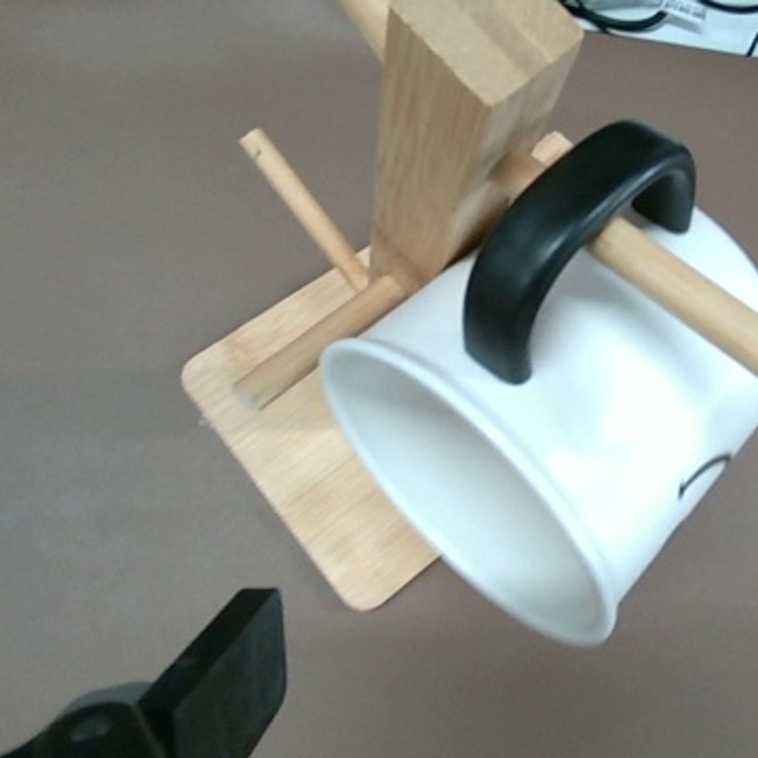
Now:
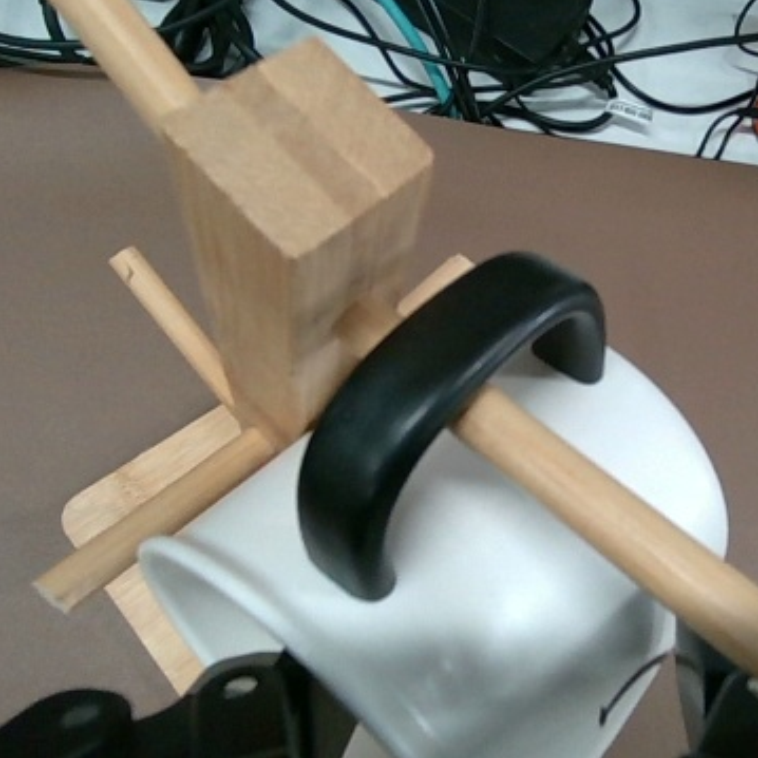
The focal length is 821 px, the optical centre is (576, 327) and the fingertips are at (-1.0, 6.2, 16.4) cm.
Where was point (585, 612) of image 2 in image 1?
[678, 398]
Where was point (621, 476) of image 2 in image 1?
[718, 282]
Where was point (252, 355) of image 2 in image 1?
[413, 201]
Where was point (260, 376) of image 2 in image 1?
[415, 220]
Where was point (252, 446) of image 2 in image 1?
[390, 289]
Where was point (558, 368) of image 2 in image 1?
[654, 220]
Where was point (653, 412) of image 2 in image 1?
[730, 255]
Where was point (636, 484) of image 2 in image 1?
[728, 289]
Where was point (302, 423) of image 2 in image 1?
[446, 259]
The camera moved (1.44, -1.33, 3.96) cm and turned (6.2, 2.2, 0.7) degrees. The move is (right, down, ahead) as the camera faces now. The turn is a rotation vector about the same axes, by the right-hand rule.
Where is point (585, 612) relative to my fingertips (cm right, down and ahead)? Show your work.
Same point in image 1: (678, 398)
Lens distortion: small
With the camera's turn undone = (678, 398) rotated by (-6.2, -2.2, -0.7) degrees = (649, 487)
Parallax in y = 487 - 612 = -125 px
Pixels from centre = 487 - 327 = 160 px
Depth = (focal length × move down - pixels from centre × move ahead) / parallax = (821 × (-1.33) - 160 × 3.96) / (-125) = (-1091.93 - 633.6) / (-125) = -1725.53 / (-125) = 13.8 cm
Right of the camera = (x - centre x) × depth / focal length = (585 - 576) × 13.8 / 821 = 0.2 cm
Down from the camera = (y - centre y) × depth / focal length = (612 - 327) × 13.8 / 821 = 4.8 cm
From the fingertips = (right, down, depth) - fingertips = (0.2, 4.8, 13.8) - (-1.0, 6.2, 16.4) = (1.2, -1.4, -2.6) cm
Between the fingers? maybe
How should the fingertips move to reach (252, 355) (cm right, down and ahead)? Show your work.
Same point in image 1: (413, 201)
Lens distortion: small
With the camera's turn undone = (413, 201) rotated by (-6.2, -2.2, -0.7) degrees = (381, 292)
Parallax in x = 381 - 252 = 129 px
Pixels from centre = 381 - 576 = -195 px
Depth = (focal length × move right - pixels from centre × move ahead) / parallax = (821 × 1.44 - (-195) × 3.96) / 129 = (1182.24 - (-772.2)) / 129 = 1954.44 / 129 = 15.2 cm
Right of the camera = (x - centre x) × depth / focal length = (252 - 576) × 15.2 / 821 = -6.0 cm
Down from the camera = (y - centre y) × depth / focal length = (355 - 327) × 15.2 / 821 = 0.5 cm
From the fingertips = (right, down, depth) - fingertips = (-6.0, 0.5, 15.2) - (-1.0, 6.2, 16.4) = (-5.0, -5.7, -1.2) cm
Between the fingers? no
